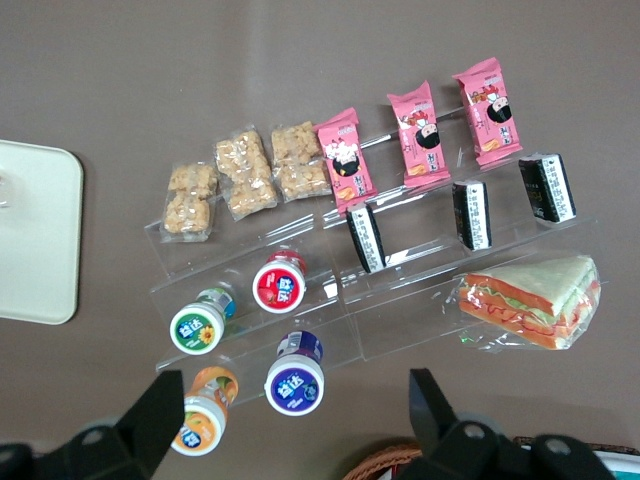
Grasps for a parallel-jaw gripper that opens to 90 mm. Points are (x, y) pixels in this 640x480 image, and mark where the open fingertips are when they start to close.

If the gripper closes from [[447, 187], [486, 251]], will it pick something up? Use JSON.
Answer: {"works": false, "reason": "blocked"}

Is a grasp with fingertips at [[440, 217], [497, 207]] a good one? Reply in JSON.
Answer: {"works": true}

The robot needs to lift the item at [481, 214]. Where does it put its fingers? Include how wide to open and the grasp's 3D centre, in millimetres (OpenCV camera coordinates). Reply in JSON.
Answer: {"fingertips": [[437, 214], [500, 211]], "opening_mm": 74, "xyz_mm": [169, -33, 451]}

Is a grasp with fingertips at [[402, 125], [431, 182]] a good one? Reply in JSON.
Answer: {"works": false, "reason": "too_narrow"}

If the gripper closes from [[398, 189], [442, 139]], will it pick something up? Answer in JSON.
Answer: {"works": true}

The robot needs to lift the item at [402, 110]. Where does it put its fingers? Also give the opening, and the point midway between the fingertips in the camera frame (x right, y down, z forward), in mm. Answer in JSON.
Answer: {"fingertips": [[389, 148], [440, 133]], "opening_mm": 70, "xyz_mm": [120, -132, 512]}

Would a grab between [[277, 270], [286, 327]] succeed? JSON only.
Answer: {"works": false, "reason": "finger_hits_object"}

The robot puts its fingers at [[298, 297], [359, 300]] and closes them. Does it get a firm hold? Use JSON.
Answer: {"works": false, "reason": "finger_hits_object"}

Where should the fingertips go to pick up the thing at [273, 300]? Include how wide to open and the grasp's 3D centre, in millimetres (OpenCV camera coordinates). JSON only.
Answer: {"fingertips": [[252, 266], [312, 295]], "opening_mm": 76, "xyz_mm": [-48, 46, 439]}

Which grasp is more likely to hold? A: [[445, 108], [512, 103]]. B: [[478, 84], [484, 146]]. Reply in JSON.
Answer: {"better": "A", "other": "too_narrow"}

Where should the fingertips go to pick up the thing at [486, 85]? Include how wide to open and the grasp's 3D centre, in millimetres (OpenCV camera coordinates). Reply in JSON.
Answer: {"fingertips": [[451, 123], [511, 107]], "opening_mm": 80, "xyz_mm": [207, -165, 506]}

